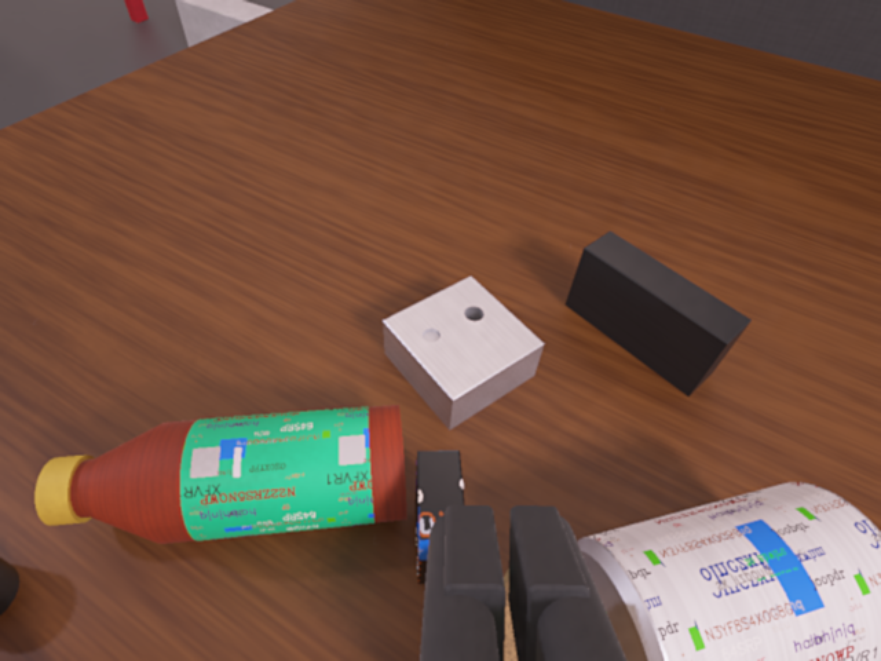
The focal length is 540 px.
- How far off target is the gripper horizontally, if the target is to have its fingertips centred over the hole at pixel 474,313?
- 18.2 centimeters
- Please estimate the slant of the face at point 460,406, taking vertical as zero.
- 0 degrees
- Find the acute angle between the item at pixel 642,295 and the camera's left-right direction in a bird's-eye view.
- 48 degrees
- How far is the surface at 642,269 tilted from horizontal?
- 0 degrees
